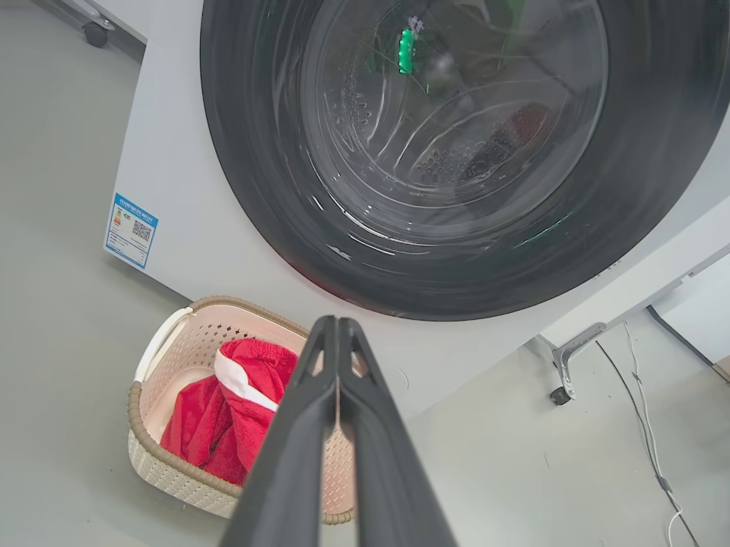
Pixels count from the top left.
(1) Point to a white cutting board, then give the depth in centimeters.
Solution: not found
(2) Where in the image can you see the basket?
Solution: (160, 464)
